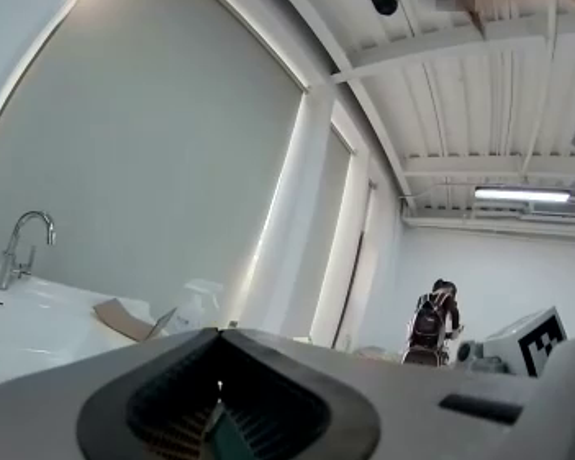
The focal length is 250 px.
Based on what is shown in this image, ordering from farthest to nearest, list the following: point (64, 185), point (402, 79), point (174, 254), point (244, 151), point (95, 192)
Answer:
point (402, 79) > point (244, 151) > point (174, 254) > point (95, 192) > point (64, 185)

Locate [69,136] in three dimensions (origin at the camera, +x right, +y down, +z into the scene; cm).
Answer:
(-88.6, -38.3, 70.9)

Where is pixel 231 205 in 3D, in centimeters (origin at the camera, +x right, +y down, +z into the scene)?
(-35.8, -16.0, 156.4)

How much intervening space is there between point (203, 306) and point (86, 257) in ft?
2.272

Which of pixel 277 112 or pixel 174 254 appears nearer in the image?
pixel 174 254

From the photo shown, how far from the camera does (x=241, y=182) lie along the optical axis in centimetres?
161.5

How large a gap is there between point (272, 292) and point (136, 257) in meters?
1.002

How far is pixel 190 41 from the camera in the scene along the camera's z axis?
3.727ft

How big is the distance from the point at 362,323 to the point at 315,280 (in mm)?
1364

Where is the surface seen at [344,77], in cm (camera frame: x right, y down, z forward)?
(59.2, -138.3, 207.8)

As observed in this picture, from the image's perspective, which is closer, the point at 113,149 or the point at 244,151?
the point at 113,149

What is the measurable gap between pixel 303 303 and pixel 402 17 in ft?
8.889

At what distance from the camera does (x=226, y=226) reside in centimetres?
154.5

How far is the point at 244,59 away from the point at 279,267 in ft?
5.067

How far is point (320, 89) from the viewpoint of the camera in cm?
212.5

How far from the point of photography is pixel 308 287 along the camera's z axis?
2539 millimetres

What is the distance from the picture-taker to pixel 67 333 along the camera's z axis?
1.598 ft

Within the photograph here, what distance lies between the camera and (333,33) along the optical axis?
70.44 inches

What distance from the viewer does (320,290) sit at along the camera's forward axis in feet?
9.076

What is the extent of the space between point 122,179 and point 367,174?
2916 millimetres

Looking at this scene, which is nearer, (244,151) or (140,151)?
(140,151)

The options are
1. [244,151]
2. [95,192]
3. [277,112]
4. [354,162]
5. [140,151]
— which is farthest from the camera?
[354,162]

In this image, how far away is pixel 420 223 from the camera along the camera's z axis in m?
4.520
